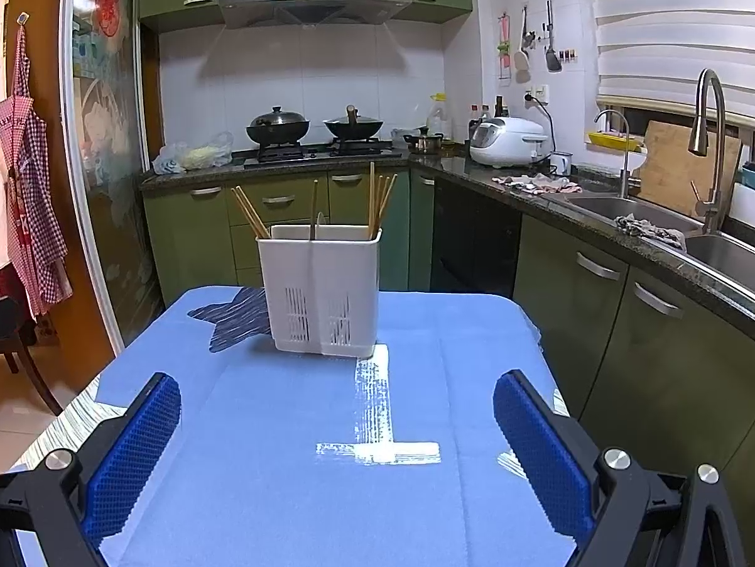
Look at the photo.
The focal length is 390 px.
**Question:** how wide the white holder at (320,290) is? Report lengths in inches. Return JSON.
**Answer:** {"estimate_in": 5.4}

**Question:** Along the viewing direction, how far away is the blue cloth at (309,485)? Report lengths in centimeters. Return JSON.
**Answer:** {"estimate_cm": 31.0}

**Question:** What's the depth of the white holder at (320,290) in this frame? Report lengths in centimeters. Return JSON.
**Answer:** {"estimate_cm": 45.9}

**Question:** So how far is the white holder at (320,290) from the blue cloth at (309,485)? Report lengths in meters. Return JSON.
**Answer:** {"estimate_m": 0.226}

